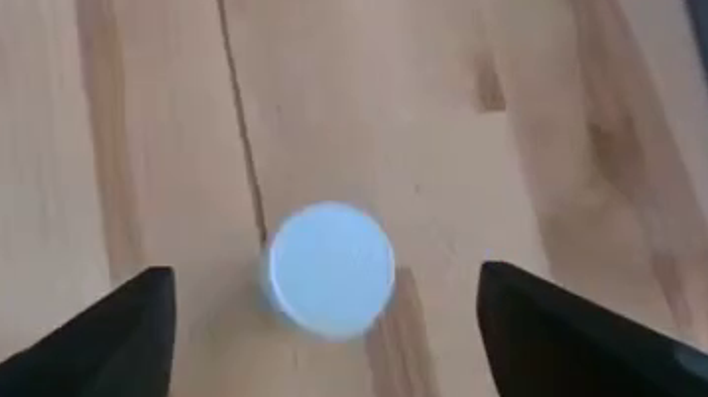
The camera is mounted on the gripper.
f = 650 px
How far should the jaws open to grab the white cap in inches? A rough figure will do. Answer in JSON. Answer: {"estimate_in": 1}
camera to the white cap distance pls
In inches, please. A rough figure will do. Answer in JSON. Answer: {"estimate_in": 5}
